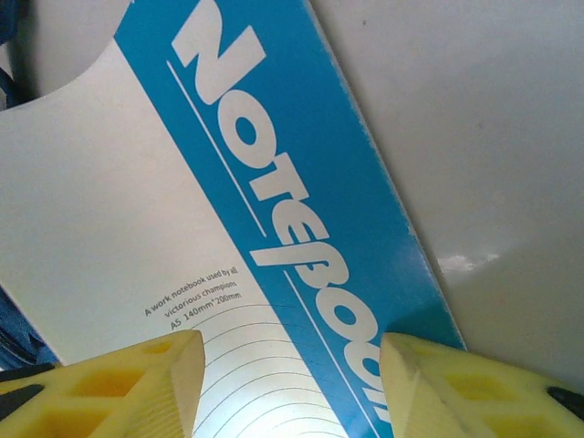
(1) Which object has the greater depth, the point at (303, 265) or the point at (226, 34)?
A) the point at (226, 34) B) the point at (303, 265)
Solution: B
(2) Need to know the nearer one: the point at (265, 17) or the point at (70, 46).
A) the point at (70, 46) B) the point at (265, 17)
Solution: B
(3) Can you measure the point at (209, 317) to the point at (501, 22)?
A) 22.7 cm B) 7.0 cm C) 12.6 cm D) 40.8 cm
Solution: C
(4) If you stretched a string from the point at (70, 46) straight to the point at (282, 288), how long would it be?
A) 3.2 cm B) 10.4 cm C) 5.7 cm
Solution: B
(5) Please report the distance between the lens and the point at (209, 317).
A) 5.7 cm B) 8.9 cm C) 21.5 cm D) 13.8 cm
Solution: D
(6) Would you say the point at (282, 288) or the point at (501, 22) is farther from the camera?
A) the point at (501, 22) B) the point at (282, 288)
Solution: B
